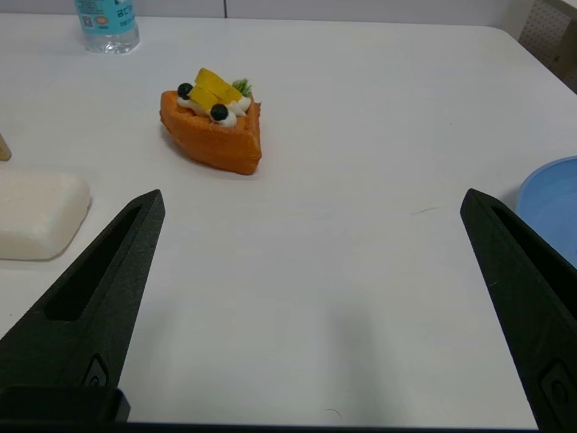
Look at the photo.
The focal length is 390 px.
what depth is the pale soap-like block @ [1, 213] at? 224 mm
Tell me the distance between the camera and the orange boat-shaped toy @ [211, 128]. 282 mm
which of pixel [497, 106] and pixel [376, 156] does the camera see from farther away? pixel [497, 106]
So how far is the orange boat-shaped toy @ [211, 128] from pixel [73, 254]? 125 mm
